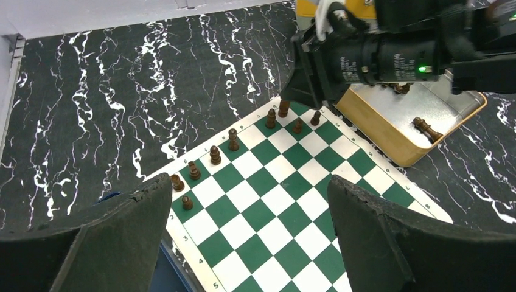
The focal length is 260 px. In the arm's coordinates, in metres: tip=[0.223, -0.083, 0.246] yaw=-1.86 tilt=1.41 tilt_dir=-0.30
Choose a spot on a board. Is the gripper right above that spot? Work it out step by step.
Board: pixel (253, 236)
Where the gripper would land: (242, 250)
Error right in the picture ≈ 0.014 m
Error up in the picture ≈ 0.018 m
Picture right, in the arm's axes = (cos(yaw), sin(yaw)) = (cos(-1.86), sin(-1.86)) = (-0.285, -0.958)
Picture up, in the arm's axes = (-sin(yaw), cos(yaw)) = (0.958, -0.285)
Move = error right · picture right + error up · picture up = 0.014 · (-0.285, -0.958) + 0.018 · (0.958, -0.285) = (0.013, -0.019) m
Target = tip + move = (0.223, -0.083) + (0.013, -0.019) = (0.236, -0.102) m
Length of the move = √(0.013² + (-0.019)²) = 0.023 m
Lined up (within 0.02 m)? 0.023 ≥ 0.02, so no
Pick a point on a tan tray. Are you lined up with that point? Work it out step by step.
Tan tray: pixel (393, 112)
Where the gripper would land: (242, 250)
Error right in the picture ≈ 0.267 m
Error up in the picture ≈ 0.237 m
Picture right, in the arm's axes = (cos(yaw), sin(yaw)) = (cos(-1.86), sin(-1.86)) = (-0.285, -0.958)
Picture up, in the arm's axes = (-sin(yaw), cos(yaw)) = (0.958, -0.285)
Move = error right · picture right + error up · picture up = 0.267 · (-0.285, -0.958) + 0.237 · (0.958, -0.285) = (0.151, -0.323) m
Target = tip + move = (0.223, -0.083) + (0.151, -0.323) = (0.374, -0.406) m
Length of the move = √(0.151² + (-0.323)²) = 0.357 m
Lined up (within 0.02 m)? 0.357 ≥ 0.02, so no
